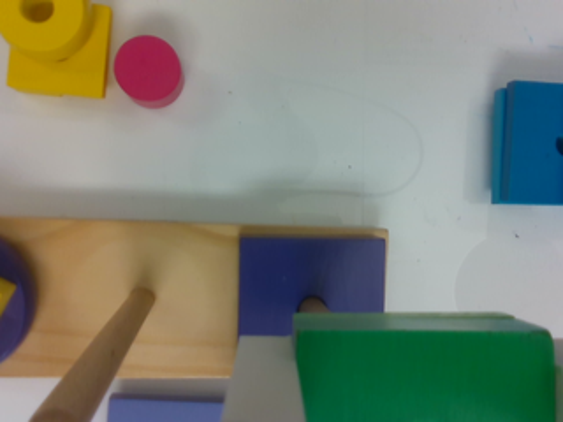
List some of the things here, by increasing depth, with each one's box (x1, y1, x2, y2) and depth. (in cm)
1. yellow square block: [0, 278, 16, 316]; 26.4 cm
2. yellow ring: [0, 0, 91, 62]; 27.0 cm
3. purple round disc: [0, 241, 35, 364]; 27.5 cm
4. blue square block: [239, 237, 385, 336]; 28.7 cm
5. pink cylinder: [114, 35, 185, 109]; 28.9 cm
6. yellow square block: [7, 5, 113, 98]; 29.2 cm
7. wooden peg board: [0, 218, 387, 378]; 29.3 cm
8. blue square block: [493, 81, 563, 206]; 31.0 cm

